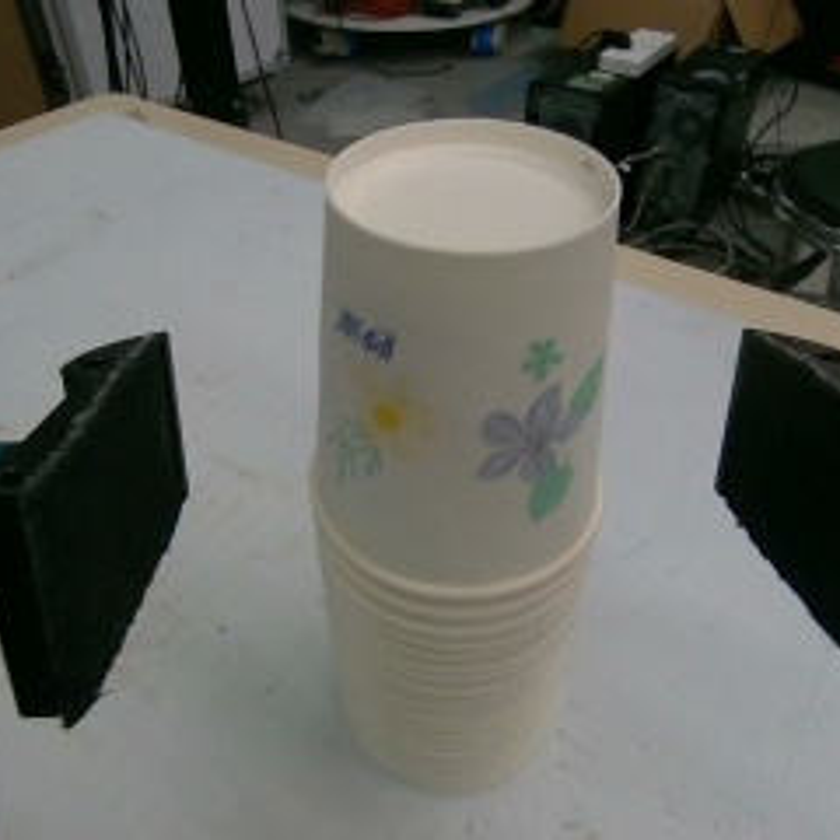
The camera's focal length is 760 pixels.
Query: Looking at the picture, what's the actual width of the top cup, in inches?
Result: 2.2 inches
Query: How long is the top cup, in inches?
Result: 3.9 inches
